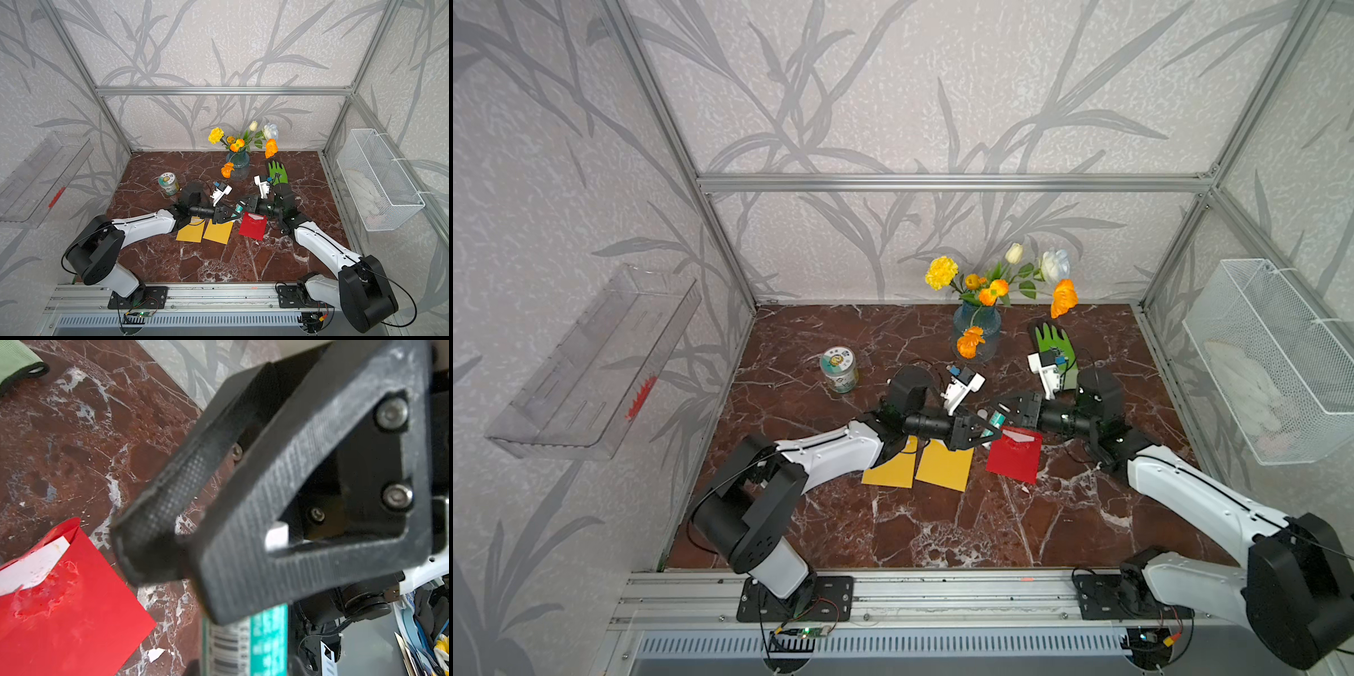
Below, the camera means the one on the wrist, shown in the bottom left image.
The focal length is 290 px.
Q: To center the glue stick near (244,672) on the gripper's axis, what sideways and vertical motion is required (centimeters)?
A: Left by 0.0 centimeters and up by 3.0 centimeters
Q: Looking down from my wrist, is the white slip near (16,576) off to my left?
A: Yes
Q: Measured only along the gripper's pointing direction, how far away from the fingertips is the white slip near (16,576) (centimeters)?
A: Roughly 10.4 centimeters
